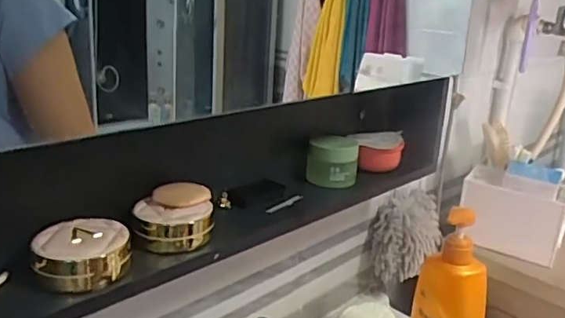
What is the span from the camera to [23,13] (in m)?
0.686

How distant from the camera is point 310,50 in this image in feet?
7.564

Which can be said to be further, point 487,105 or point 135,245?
point 487,105

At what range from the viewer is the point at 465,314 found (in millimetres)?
691

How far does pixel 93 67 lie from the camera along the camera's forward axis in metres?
2.766

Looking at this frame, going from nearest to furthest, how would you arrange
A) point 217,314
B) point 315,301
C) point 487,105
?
point 217,314 → point 315,301 → point 487,105

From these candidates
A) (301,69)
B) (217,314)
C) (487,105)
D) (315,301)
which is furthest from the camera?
(301,69)

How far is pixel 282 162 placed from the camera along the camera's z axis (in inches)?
25.74

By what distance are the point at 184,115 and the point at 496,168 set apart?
2017 millimetres

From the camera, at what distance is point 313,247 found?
767mm

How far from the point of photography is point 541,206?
2.654 feet

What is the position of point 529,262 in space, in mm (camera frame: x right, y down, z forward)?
(395, 166, 842)

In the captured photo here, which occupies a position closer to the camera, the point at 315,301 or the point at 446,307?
the point at 446,307

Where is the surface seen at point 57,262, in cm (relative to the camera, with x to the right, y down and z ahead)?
(-16.8, 7.7, 40.7)

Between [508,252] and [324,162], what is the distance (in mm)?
408

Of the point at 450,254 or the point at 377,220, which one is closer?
the point at 450,254

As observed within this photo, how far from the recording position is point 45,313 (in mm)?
398

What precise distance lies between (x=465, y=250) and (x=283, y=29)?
73.19 inches

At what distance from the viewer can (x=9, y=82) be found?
0.704m

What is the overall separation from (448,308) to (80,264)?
47.8cm

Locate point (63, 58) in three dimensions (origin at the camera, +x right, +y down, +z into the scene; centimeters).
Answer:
(-29.7, -13.6, 73.3)

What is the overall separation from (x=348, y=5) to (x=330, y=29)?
15.6 cm

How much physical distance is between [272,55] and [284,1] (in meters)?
0.327
